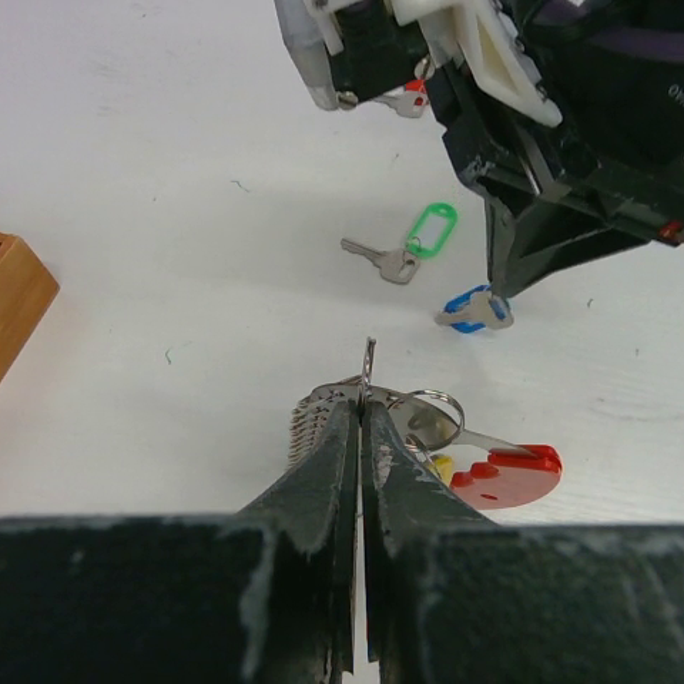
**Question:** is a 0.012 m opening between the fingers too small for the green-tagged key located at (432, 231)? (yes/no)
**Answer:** Yes

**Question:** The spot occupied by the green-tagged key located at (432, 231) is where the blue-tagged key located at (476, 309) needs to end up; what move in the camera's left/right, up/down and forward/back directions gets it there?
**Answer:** Left by 0.018 m / up by 0.053 m / forward by 0.054 m

